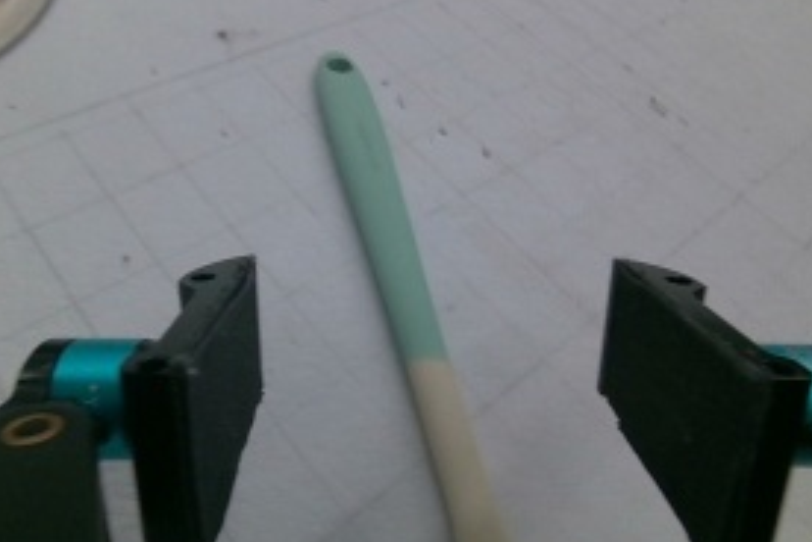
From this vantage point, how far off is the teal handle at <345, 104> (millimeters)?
186 millimeters
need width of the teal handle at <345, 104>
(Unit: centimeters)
1.4 centimeters
